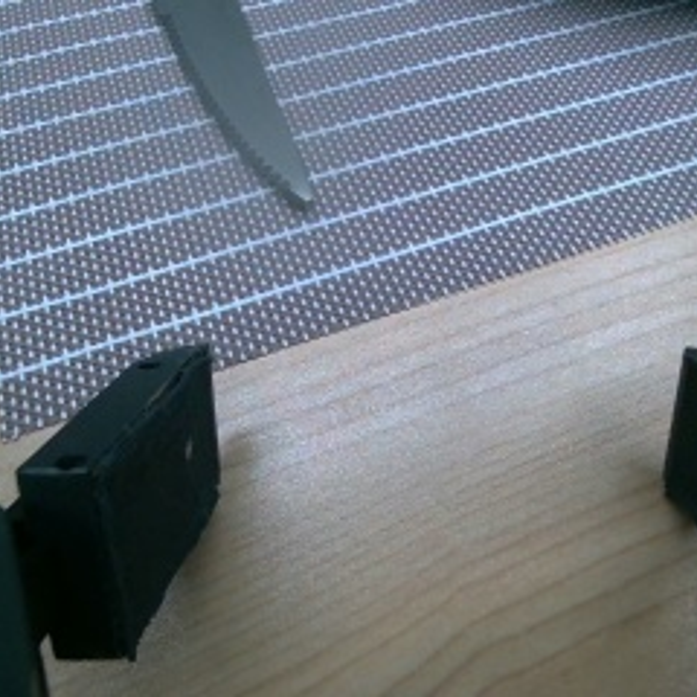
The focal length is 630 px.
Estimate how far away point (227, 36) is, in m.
0.15
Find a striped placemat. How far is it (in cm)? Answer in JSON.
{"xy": [492, 143], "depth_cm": 13.9}
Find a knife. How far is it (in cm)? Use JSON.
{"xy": [239, 88], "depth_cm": 14.5}
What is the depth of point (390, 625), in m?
0.09
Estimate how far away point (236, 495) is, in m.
0.10
